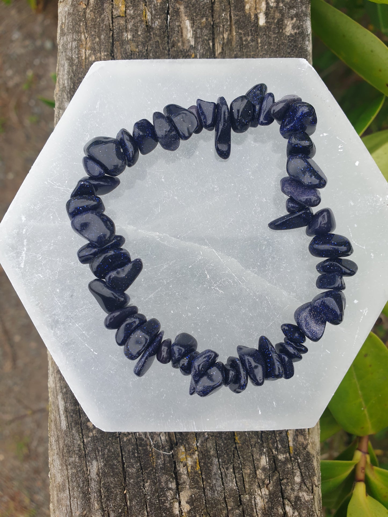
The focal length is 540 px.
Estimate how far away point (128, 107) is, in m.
0.14
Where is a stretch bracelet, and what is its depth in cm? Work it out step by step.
Pixel: (128, 269)
Endpoints: (198, 101), (232, 391)
Apparent size = √((232 - 198)² + (391 - 101)²) = 292 px
True size ≈ 7.0 cm
Distance = focal length × true size / apparent size = 540 × 7.0 / 292 = 12.9 cm
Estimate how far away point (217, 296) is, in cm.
13.6
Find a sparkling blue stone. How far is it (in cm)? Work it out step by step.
Pixel: (222, 129)
Endpoints: (222, 96), (223, 159)
Apparent size = √((223 - 222)² + (159 - 96)²) = 63 px
True size ≈ 1.5 cm
Distance = focal length × true size / apparent size = 540 × 1.5 / 63 = 12.9 cm
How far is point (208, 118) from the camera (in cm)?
13.0
